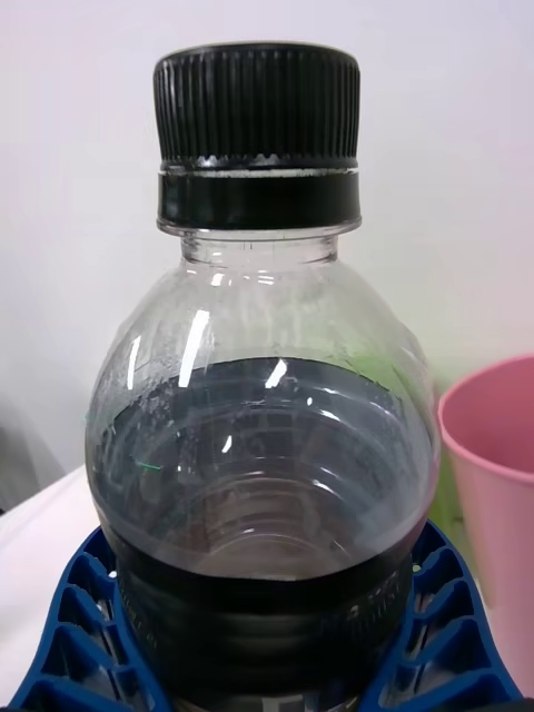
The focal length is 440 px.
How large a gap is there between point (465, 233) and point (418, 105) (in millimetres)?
111

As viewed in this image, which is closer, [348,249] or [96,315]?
[348,249]

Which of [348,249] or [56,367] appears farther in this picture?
[56,367]

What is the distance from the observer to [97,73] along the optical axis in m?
0.564

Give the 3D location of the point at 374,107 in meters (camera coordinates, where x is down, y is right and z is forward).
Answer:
(-0.218, 0.097, 0.375)

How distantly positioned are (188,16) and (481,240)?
0.381 metres

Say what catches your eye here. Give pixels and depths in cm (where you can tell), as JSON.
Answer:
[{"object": "bottle", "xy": [258, 446]}, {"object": "pink bin", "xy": [495, 491], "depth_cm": 23.0}]

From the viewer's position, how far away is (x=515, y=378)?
32.6 centimetres

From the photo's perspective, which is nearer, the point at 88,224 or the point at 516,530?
the point at 516,530

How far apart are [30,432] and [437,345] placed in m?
1.412

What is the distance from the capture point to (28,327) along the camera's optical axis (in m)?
1.081

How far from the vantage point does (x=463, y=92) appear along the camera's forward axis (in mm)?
331

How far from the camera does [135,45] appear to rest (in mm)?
511

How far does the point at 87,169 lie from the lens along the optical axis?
25.83 inches

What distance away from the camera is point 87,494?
34.06 inches

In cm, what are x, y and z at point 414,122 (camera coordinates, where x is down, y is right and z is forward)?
(-19.7, 12.6, 36.0)

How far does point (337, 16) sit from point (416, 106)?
0.348ft

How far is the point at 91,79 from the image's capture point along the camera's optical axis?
0.573m
